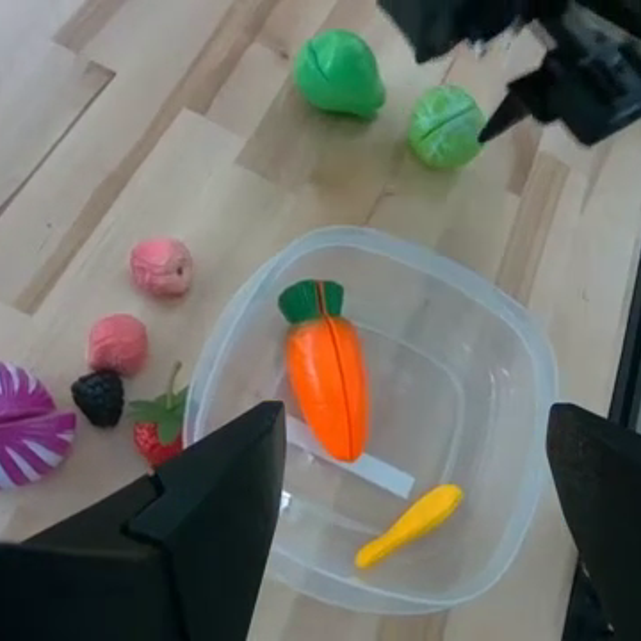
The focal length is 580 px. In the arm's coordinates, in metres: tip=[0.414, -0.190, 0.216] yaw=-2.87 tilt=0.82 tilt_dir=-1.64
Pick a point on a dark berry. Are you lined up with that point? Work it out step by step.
Dark berry: at (98, 399)
Spot straight below the gripper: (250, 516)
Gap right in the image ~ -0.077 m
Gap up in the image ~ 0.048 m
Image right, in the arm's axes = (cos(yaw), sin(yaw)) = (cos(-2.87), sin(-2.87)) = (-0.963, -0.268)
Image up, in the arm's axes = (-sin(yaw), cos(yaw)) = (0.268, -0.963)
Move = gap right * image right + gap up * image up = -0.077 * (-0.963, -0.268) + 0.048 * (0.268, -0.963) = (0.087, -0.026) m
Goal = tip + move = (0.414, -0.190) + (0.087, -0.026) = (0.501, -0.216) m
Length of the move = sqrt(0.087**2 + (-0.026)**2) = 0.091 m
Lined up (within 0.02 m)? 0.091 >= 0.02, so no
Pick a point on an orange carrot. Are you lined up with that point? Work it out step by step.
Orange carrot: at (328, 378)
Spot straight below the gripper: (250, 516)
Gap right in the image ~ 0.025 m
Gap up in the image ~ 0.061 m
Image right, in the arm's axes = (cos(yaw), sin(yaw)) = (cos(-2.87), sin(-2.87)) = (-0.963, -0.268)
Image up, in the arm's axes = (-sin(yaw), cos(yaw)) = (0.268, -0.963)
Move = gap right * image right + gap up * image up = 0.025 * (-0.963, -0.268) + 0.061 * (0.268, -0.963) = (-0.008, -0.065) m
Goal = tip + move = (0.414, -0.190) + (-0.008, -0.065) = (0.406, -0.255) m
Length of the move = sqrt((-0.008)**2 + (-0.065)**2) = 0.065 m
Lined up (within 0.02 m)? 0.065 >= 0.02, so no
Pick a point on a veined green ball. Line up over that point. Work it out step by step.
Veined green ball: at (449, 123)
Spot straight below the gripper: (250, 516)
Gap right in the image ~ 0.097 m
Gap up in the image ~ 0.234 m
Image right, in the arm's axes = (cos(yaw), sin(yaw)) = (cos(-2.87), sin(-2.87)) = (-0.963, -0.268)
Image up, in the arm's axes = (-sin(yaw), cos(yaw)) = (0.268, -0.963)
Move = gap right * image right + gap up * image up = 0.097 * (-0.963, -0.268) + 0.234 * (0.268, -0.963) = (-0.031, -0.251) m
Goal = tip + move = (0.414, -0.190) + (-0.031, -0.251) = (0.383, -0.441) m
Length of the move = sqrt((-0.031)**2 + (-0.251)**2) = 0.253 m
Already lined up (within 0.02 m)? 0.253 >= 0.02, so no
